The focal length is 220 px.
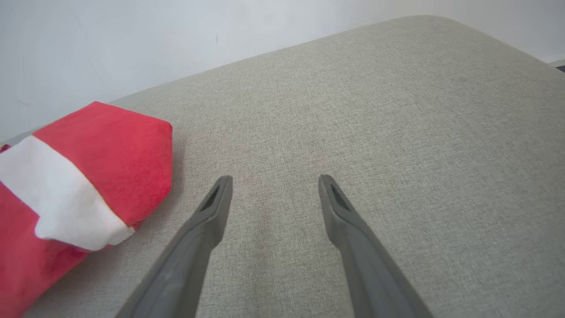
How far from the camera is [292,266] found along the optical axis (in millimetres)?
135

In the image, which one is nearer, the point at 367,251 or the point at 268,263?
the point at 367,251

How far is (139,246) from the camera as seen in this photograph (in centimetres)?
16.3

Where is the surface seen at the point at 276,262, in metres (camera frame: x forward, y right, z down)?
(0.139, -0.003, 0.068)

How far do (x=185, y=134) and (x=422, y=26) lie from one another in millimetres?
369

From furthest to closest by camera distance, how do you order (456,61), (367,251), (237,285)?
(456,61), (237,285), (367,251)

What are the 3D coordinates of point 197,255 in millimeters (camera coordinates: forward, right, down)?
(68, -27, 31)

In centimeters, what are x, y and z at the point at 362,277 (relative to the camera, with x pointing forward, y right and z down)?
(6.2, 2.4, 3.5)

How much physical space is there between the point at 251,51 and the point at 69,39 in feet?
1.302

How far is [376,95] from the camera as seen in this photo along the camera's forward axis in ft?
0.701

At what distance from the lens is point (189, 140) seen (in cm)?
22.6

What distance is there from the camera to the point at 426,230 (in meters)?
0.132

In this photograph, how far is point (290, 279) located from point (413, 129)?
0.498 feet

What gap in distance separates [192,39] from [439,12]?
1.860 ft

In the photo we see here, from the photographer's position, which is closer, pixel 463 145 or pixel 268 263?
pixel 268 263

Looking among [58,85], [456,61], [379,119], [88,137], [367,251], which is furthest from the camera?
[58,85]

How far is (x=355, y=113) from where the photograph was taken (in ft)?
0.663

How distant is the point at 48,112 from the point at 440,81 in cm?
87.1

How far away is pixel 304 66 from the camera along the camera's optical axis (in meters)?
0.285

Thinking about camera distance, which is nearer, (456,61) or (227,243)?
(227,243)

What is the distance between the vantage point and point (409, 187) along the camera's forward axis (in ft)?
0.490

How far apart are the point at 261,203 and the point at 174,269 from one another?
10.5cm

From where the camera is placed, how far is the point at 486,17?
489 mm
